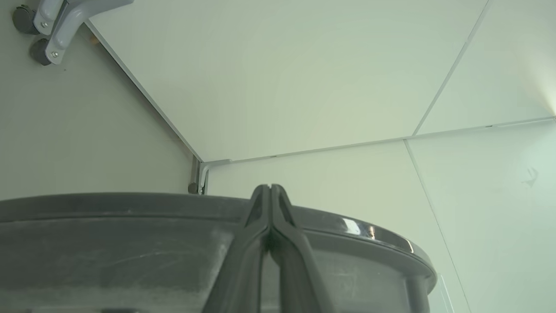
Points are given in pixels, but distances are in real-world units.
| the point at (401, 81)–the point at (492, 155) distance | 0.594 meters. |
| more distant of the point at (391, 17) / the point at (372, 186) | The point at (372, 186). |
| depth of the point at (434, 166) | 1.075 meters. |
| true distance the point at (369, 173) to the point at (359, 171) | 0.040 meters. |
